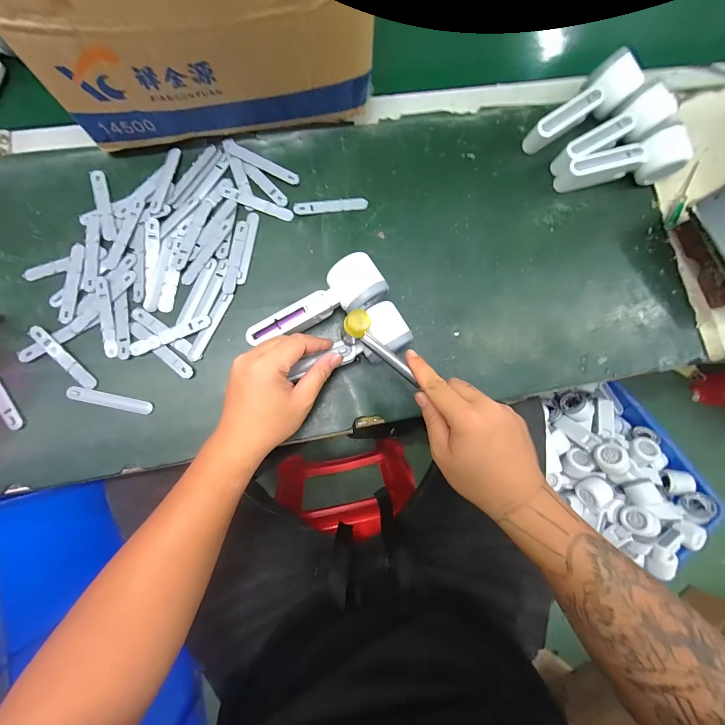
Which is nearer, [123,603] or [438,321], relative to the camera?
[123,603]

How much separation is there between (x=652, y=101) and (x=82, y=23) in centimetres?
63.5

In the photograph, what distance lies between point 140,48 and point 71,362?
1.055 feet

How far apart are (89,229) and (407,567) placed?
0.564 metres

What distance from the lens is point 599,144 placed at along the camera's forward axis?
415 mm

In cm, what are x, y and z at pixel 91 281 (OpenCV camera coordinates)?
(-32.0, -9.6, 37.4)

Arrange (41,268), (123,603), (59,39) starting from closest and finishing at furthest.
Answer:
(123,603) → (59,39) → (41,268)

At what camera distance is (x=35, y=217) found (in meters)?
0.386

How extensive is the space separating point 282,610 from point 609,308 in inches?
22.42

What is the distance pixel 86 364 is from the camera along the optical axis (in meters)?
0.368

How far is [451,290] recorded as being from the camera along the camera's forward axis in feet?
1.362

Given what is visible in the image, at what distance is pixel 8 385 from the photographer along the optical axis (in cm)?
35.6

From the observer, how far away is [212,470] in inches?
11.08

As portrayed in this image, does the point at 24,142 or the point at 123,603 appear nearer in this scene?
the point at 123,603

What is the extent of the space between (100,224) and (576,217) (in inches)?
24.45

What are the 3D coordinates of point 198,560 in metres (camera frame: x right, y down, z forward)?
(-0.137, 0.165, 0.263)

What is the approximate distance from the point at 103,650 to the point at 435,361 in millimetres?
386

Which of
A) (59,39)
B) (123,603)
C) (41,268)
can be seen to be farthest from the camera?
(41,268)

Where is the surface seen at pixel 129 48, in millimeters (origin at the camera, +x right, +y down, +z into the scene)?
(-209, -281, 284)

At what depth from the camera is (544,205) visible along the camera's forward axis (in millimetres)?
444

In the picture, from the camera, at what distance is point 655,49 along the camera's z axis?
1.321 meters

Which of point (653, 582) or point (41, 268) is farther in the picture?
point (41, 268)

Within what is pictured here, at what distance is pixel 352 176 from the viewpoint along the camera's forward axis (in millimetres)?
426
